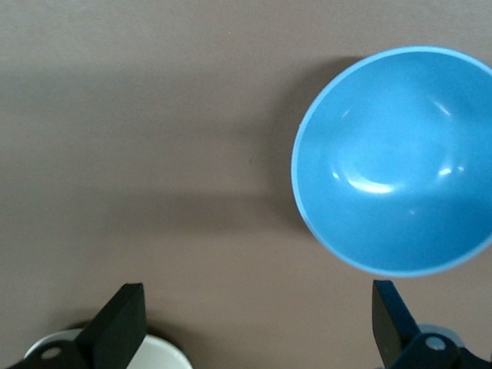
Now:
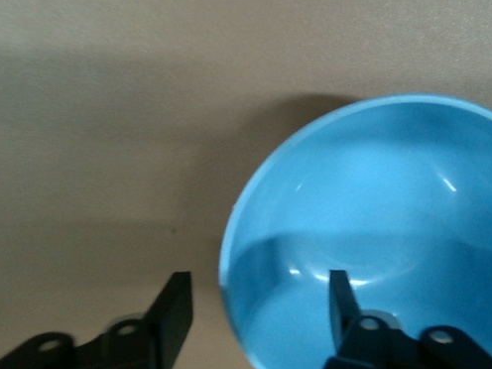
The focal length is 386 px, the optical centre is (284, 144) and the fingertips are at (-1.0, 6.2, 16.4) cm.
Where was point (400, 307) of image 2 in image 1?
[414, 204]
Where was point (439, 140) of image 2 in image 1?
[437, 80]
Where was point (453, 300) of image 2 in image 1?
[452, 194]
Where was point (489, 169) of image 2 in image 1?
[472, 97]
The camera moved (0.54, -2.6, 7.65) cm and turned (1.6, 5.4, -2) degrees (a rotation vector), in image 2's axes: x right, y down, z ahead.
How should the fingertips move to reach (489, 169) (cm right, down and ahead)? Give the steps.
Same point in image 1: (472, 97)
Lens distortion: small
With the camera's turn undone = (472, 97) rotated by (-1.6, -5.4, 2) degrees = (430, 115)
Shift in x = 430 - 489 = -59 px
Pixels from centre = 430 - 284 = 146 px
Depth = (focal length * move right - pixels from centre * move ahead) / shift = (386 * 0.54 - 146 * 7.65) / (-59) = (208.44 - 1116.9) / (-59) = -908.46 / (-59) = 15.4 cm
Right of the camera = (x - centre x) * depth / focal length = (489 - 284) * 15.4 / 386 = 8.2 cm
Down from the camera = (y - centre y) * depth / focal length = (169 - 144) * 15.4 / 386 = 1.0 cm
From the fingertips = (right, down, depth) - fingertips = (8.2, 1.0, 15.4) - (-1.0, 6.2, 16.4) = (9.2, -5.2, -1.0) cm
Between the fingers? no
